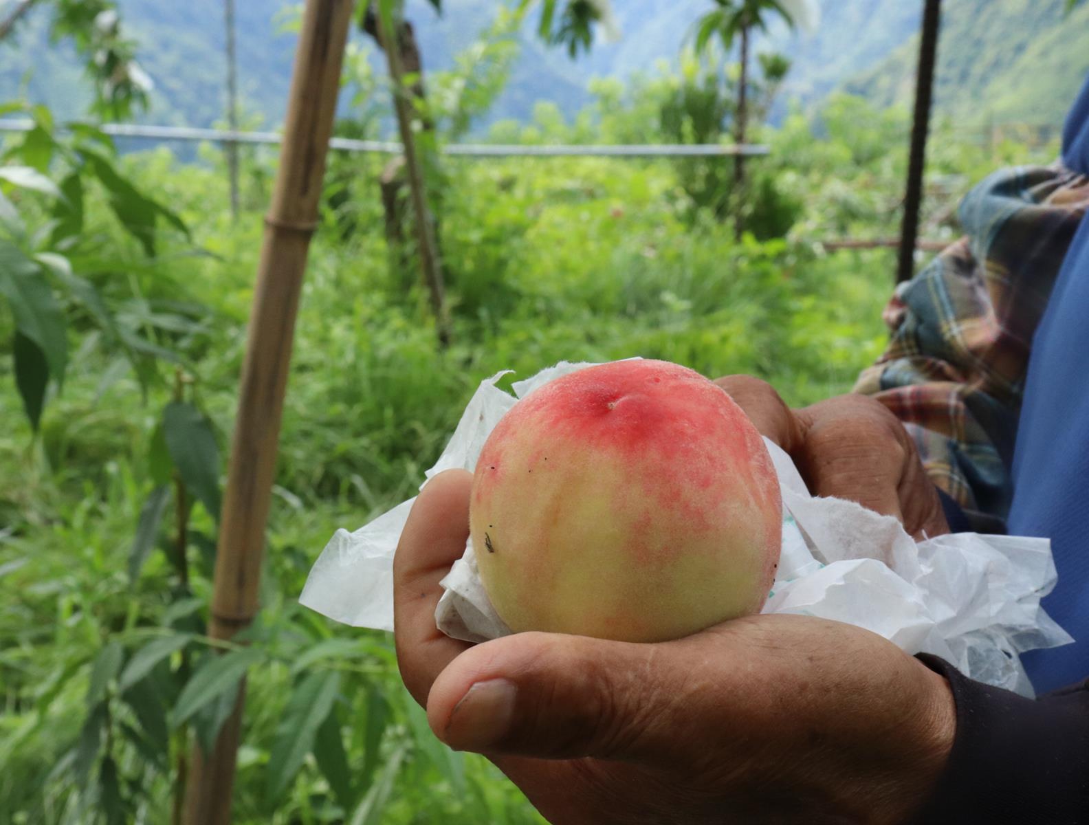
Operator: Width of the peach please.
Robot: 8 cm.
Operator: Which is nearer to the camera, would you say: the peach or the green leaf at (300,728)?
Robot: The peach.
Operator: The white paper wrapper at (811,569) and the peach at (626,506): distance?
Robot: 9 cm.
Operator: In this picture, how far from the camera is the white paper wrapper?
Robot: 38 cm.
